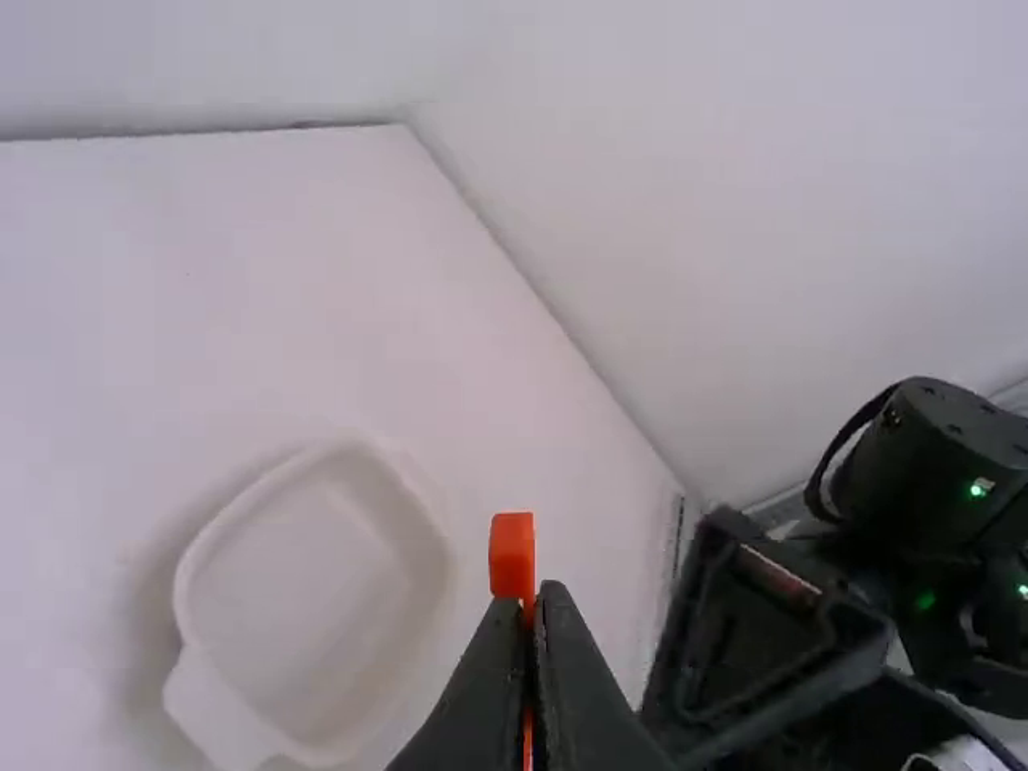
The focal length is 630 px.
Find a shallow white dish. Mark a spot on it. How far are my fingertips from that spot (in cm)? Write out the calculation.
Where the fingertips would meet: pixel (531, 619), depth ≈ 9.5 cm
Shallow white dish: pixel (315, 587), depth ≈ 39.5 cm
Forward = object depth - fingertip depth = 39.5 - 9.5 = 30.0 cm
Right of the fingertips ≈ -13.5 cm
Down from the fingertips ≈ 8.9 cm
Distance = √(forward² + right² + down²) = √(30.0² + (-13.5)² + 8.9²) = 34.1 cm
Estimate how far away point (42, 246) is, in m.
0.371
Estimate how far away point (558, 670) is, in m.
0.066
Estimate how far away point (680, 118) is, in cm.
79.9
